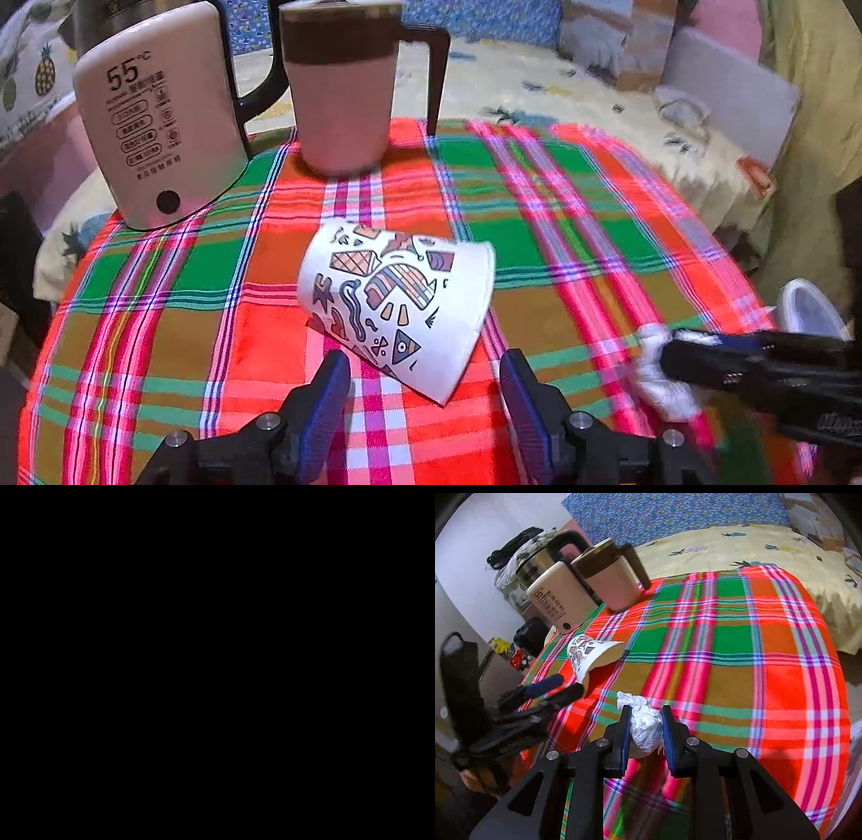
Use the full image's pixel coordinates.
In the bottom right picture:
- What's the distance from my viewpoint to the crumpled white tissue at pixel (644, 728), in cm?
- About 10.0 centimeters.
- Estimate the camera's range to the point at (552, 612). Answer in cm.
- About 31.8 centimeters.
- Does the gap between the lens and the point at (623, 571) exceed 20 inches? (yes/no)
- No.
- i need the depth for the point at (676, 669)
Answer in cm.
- About 16.8 centimeters.
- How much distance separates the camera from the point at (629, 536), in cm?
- About 102.4 centimeters.
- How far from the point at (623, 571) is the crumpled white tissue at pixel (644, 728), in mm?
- About 282 millimeters.
